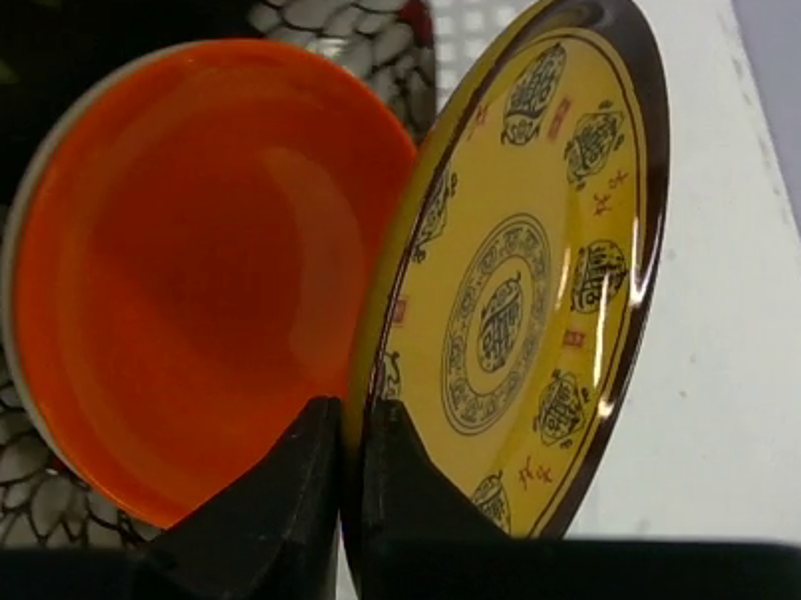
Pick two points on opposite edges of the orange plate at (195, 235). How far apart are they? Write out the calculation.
Actual size ≈ 13.4 cm
Opposite edges: (117, 502), (257, 42)
Apparent size = √((257 − 117)² + (502 − 42)²) = 481 px
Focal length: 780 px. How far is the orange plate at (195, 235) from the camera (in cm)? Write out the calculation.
Distance from the camera = focal length × actual size ÷ apparent size = 780 × 13.4 ÷ 481 = 21.7 cm
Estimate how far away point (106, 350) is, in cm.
21.1
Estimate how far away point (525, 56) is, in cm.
16.0
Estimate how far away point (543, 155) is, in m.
0.188
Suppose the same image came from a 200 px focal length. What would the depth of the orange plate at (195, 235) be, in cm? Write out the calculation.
Distance from the camera = focal length × actual size ÷ apparent size = 200 × 13.4 ÷ 481 = 5.6 cm
